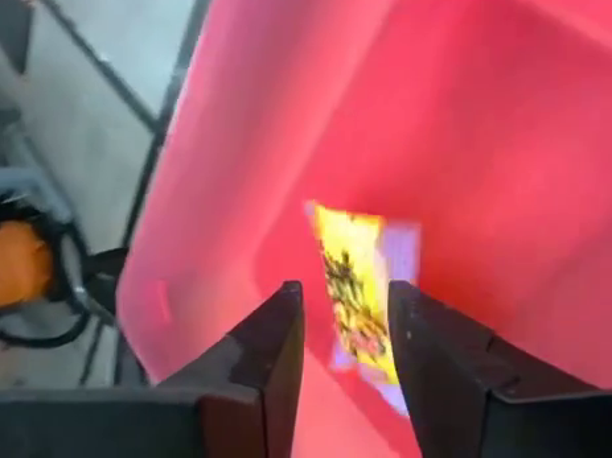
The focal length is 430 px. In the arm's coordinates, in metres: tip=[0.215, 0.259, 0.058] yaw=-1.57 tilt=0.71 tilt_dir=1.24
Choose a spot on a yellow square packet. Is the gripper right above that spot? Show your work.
Yellow square packet: pixel (360, 306)
Spot straight below the gripper: (444, 258)
Gap right in the picture ≈ -0.020 m
Gap up in the picture ≈ -0.016 m
Picture right, in the arm's axes = (cos(yaw), sin(yaw)) = (cos(-1.57), sin(-1.57)) = (0.001, -1.000)
Picture up, in the arm's axes = (-sin(yaw), cos(yaw)) = (1.000, 0.001)
Move = gap right × picture right + gap up × picture up = -0.020 × (0.001, -1.000) + (-0.016) × (1.000, 0.001) = (-0.016, 0.020) m
Goal = tip + move = (0.215, 0.259) + (-0.016, 0.020) = (0.199, 0.279) m
Length of the move = √((-0.016)² + 0.020²) = 0.026 m
Lined up (within 0.02 m)? 0.026 ≥ 0.02, so no
